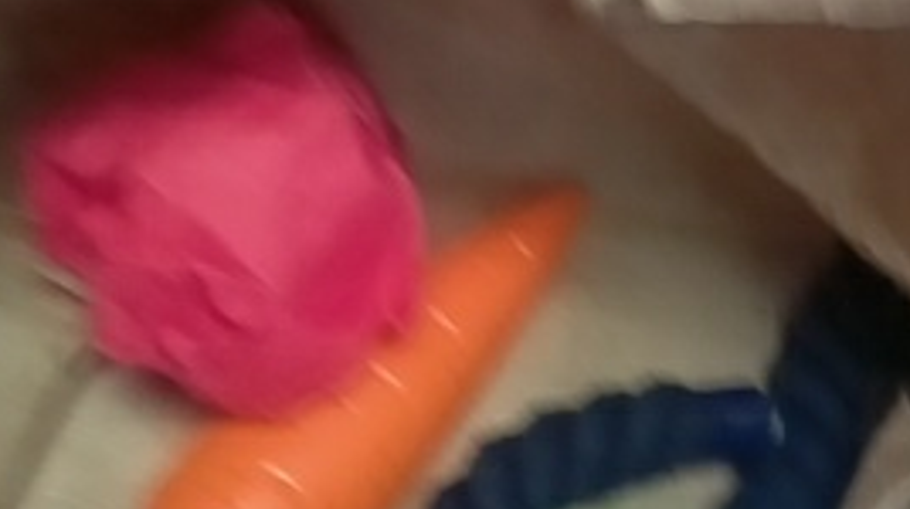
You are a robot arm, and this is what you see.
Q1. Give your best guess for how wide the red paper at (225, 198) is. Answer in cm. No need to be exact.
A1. Approximately 5 centimeters.

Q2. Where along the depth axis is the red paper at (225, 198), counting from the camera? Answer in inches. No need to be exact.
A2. I'd estimate 6 inches.

